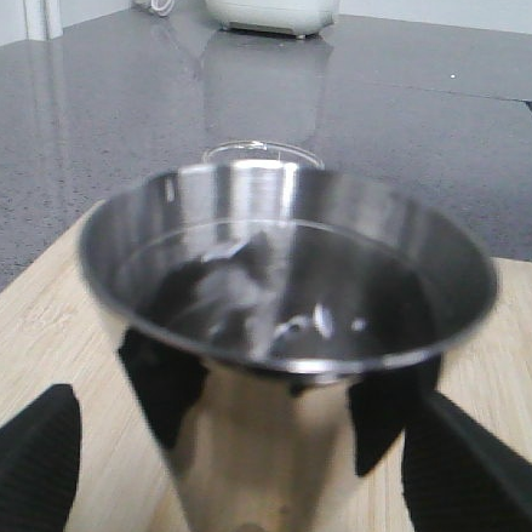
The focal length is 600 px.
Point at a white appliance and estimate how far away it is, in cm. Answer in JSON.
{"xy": [291, 13], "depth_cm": 89.8}
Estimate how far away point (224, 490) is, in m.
0.11
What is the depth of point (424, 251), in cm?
13.0
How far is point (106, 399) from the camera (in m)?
0.20
